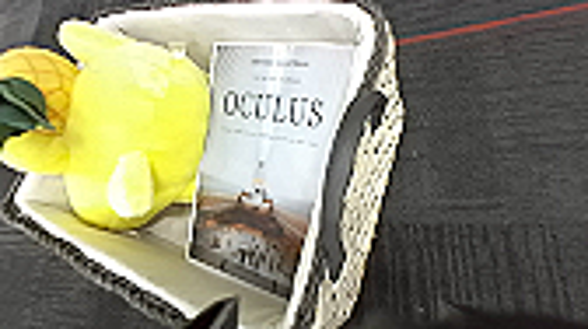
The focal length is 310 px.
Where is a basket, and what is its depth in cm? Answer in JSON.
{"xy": [134, 260], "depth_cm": 31.5}
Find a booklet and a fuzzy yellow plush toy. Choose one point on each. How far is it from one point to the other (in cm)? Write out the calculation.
Booklet: pixel (278, 82), depth ≈ 32.1 cm
Fuzzy yellow plush toy: pixel (124, 152), depth ≈ 30.7 cm
Gap in the image plane ≈ 17.2 cm
Depth gap = 32.1 - 30.7 = 1.4 cm
Distance = √(gap in the image plane² + depth gap²) = √(17.2² + 1.4²) = 17.3 cm
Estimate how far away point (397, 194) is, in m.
0.374
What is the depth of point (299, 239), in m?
0.310
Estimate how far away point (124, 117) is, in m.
0.303
